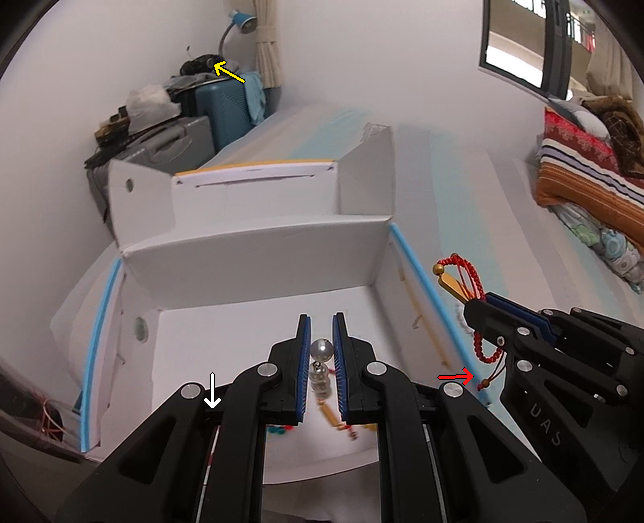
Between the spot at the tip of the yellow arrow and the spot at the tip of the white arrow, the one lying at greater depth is the spot at the tip of the yellow arrow.
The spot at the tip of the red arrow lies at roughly 0.154m from the camera.
